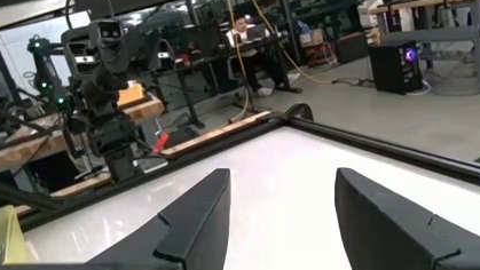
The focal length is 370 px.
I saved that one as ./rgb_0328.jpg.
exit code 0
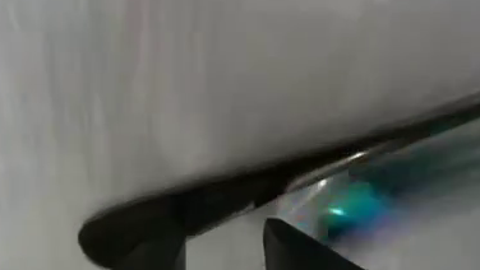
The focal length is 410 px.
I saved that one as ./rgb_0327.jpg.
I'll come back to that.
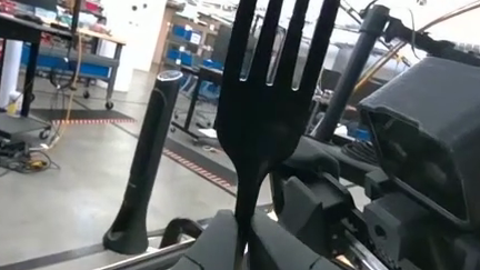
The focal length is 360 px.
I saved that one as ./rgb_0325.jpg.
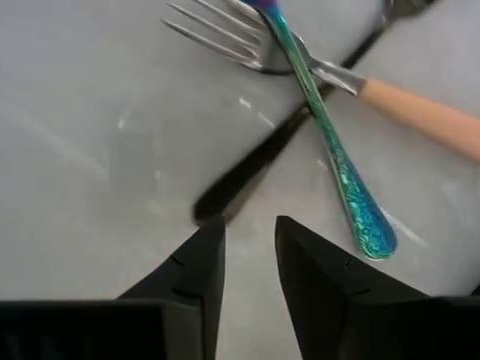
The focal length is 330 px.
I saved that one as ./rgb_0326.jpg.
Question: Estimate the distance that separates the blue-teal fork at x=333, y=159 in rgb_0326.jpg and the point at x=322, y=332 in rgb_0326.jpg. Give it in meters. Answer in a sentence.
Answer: The vector from the blue-teal fork at x=333, y=159 in rgb_0326.jpg to the point at x=322, y=332 in rgb_0326.jpg has a length of 0.11 metres.

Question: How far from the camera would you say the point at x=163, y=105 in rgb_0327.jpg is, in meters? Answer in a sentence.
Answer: The z-distance from the camera to the point at x=163, y=105 in rgb_0327.jpg is 0.09 metres.

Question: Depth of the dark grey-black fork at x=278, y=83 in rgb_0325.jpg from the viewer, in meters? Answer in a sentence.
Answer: The z-distance from the camera to the dark grey-black fork at x=278, y=83 in rgb_0325.jpg is 0.10 metres.

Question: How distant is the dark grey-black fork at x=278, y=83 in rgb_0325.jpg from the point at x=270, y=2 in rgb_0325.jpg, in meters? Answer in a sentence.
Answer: Between the point at x=270, y=2 in rgb_0325.jpg and the dark grey-black fork at x=278, y=83 in rgb_0325.jpg, the distance is 0.02 metres.

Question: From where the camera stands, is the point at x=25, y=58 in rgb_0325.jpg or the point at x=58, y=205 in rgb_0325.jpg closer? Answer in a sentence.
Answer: Measured from the camera, the closer of the point at x=25, y=58 in rgb_0325.jpg and the point at x=58, y=205 in rgb_0325.jpg is the point at x=58, y=205 in rgb_0325.jpg.

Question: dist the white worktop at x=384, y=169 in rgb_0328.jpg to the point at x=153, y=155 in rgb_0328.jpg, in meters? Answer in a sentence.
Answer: The 3D distance between the white worktop at x=384, y=169 in rgb_0328.jpg and the point at x=153, y=155 in rgb_0328.jpg comes to 0.47 metres.

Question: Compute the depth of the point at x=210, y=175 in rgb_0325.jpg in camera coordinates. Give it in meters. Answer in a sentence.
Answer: The depth at the point at x=210, y=175 in rgb_0325.jpg is 3.61 metres.

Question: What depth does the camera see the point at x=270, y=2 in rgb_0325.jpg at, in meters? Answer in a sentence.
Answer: The depth at the point at x=270, y=2 in rgb_0325.jpg is 0.10 metres.

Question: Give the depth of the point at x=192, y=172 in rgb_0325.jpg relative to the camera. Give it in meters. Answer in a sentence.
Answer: From where the picture was taken, the point at x=192, y=172 in rgb_0325.jpg is about 3.47 metres away.

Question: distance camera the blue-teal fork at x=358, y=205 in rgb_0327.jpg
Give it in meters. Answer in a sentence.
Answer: The blue-teal fork at x=358, y=205 in rgb_0327.jpg has a depth from the camera of 0.11 metres.

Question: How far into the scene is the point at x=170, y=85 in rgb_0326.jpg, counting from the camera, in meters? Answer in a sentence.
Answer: By my estimate, the point at x=170, y=85 in rgb_0326.jpg is 0.15 metres from the camera.

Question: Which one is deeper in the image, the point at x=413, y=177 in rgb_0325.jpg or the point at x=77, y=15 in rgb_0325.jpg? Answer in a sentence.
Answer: From the camera's viewpoint, the farther of the point at x=77, y=15 in rgb_0325.jpg and the point at x=413, y=177 in rgb_0325.jpg is the point at x=77, y=15 in rgb_0325.jpg.

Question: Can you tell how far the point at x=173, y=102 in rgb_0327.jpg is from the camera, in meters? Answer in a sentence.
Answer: The range from the camera to the point at x=173, y=102 in rgb_0327.jpg is 0.09 metres.

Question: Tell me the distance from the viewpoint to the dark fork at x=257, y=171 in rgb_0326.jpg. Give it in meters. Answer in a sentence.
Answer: The depth at the dark fork at x=257, y=171 in rgb_0326.jpg is 0.17 metres.

